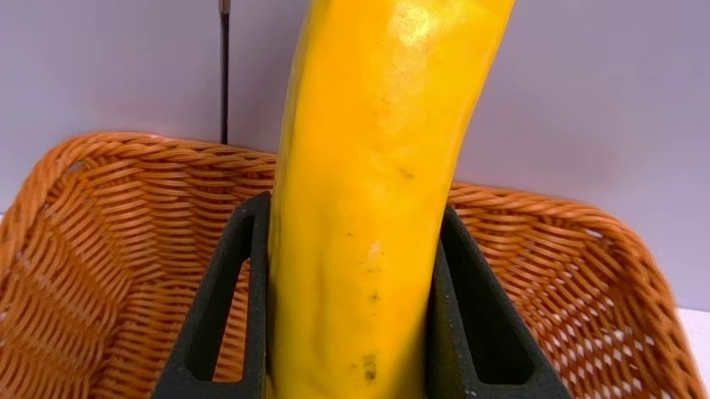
Seen from the camera, the point at (421, 279) lies at a depth of 100 millimetres.
Of the point at (470, 275) and the point at (154, 333), the camera is closer to the point at (470, 275).
In this image, the depth of the point at (478, 111) is roughly 262 millimetres.
Of the pair the point at (494, 18) and the point at (461, 193), the one farther out is the point at (461, 193).
The distance from the camera to the point at (202, 83) is 249 millimetres.
In the real scene, the point at (421, 279) and the point at (478, 111) are separated by 177 millimetres, point to point.
